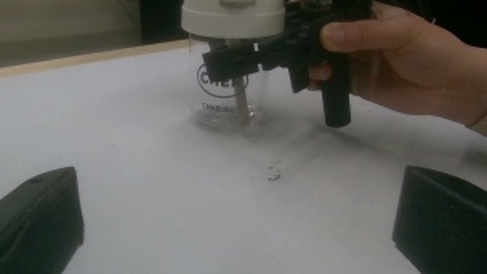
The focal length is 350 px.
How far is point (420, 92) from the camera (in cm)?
27.2
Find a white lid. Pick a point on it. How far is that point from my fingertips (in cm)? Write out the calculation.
Where the fingertips would meet: at (235, 178), depth ≈ 11.2 cm
White lid: at (233, 8), depth ≈ 24.8 cm
Ahead = object depth − fingertip depth = 24.8 − 11.2 = 13.6 cm
Right of the fingertips ≈ 1.2 cm
Down from the fingertips ≈ -11.3 cm
Straight-line distance = √(ahead² + right² + down²) = √(13.6² + 1.2² + (-11.3)²) = 17.7 cm
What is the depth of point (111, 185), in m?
0.23
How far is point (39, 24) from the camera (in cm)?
146.8
